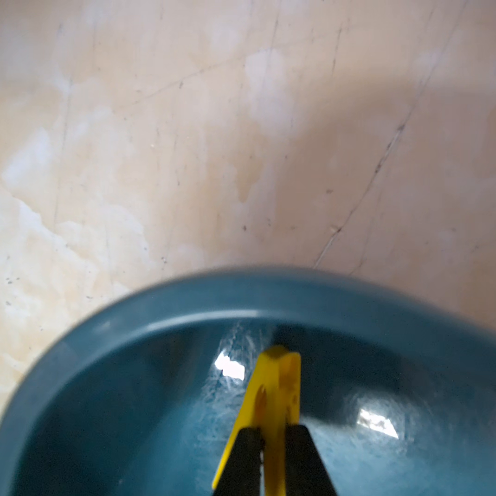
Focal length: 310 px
Q1. Gripper vs the yellow plastic clothespin in the camera picture: move up or move down to point straight at it?
A1. up

Q2. How far away does the yellow plastic clothespin sit from the point where this was shot? Roughly is fine.
A2. 3 inches

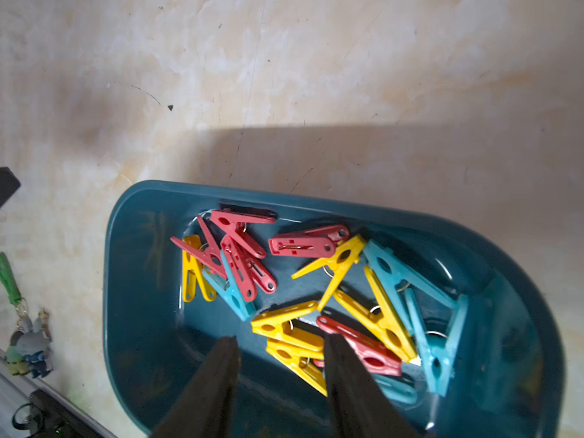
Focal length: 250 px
Q3. How far away does the yellow A-shaped plastic clothespin at (x=291, y=354) sit from the point where this was shot? Roughly is fine.
A3. 7 inches

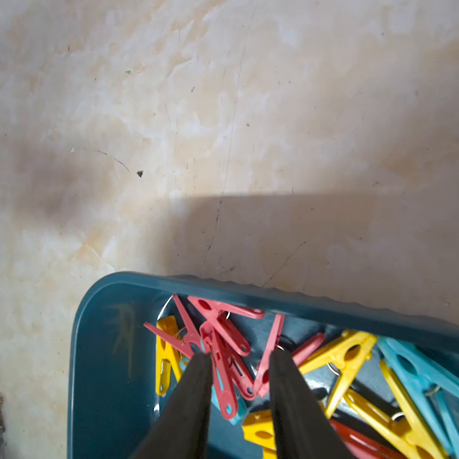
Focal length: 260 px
Q4. How far away does the red clothespin at (x=213, y=310) sit from the point where this was shot? Roughly is fine.
A4. 7 inches

